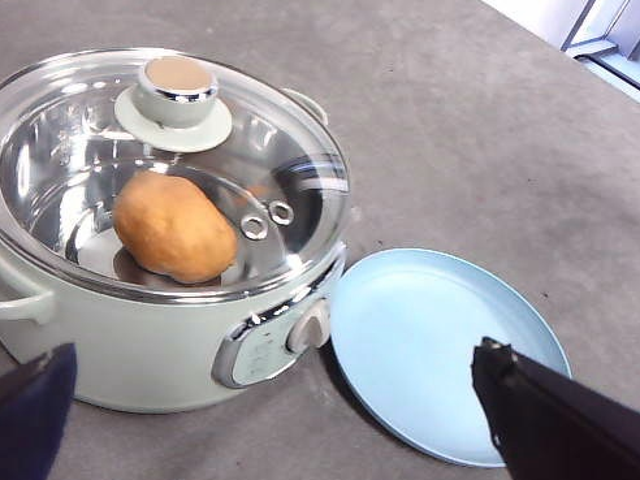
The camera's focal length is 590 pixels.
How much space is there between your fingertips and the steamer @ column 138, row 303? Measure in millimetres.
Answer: 183 mm
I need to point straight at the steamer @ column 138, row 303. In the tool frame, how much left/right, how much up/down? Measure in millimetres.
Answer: 71 mm left, 64 mm down
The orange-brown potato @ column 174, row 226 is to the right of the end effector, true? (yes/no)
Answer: no
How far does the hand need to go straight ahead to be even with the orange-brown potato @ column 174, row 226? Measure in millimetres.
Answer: 242 mm
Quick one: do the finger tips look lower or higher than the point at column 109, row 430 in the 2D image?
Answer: higher
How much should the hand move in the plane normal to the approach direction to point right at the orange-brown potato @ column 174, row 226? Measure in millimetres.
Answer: 66 mm left, 53 mm down
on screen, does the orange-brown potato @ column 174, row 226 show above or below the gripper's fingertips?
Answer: above
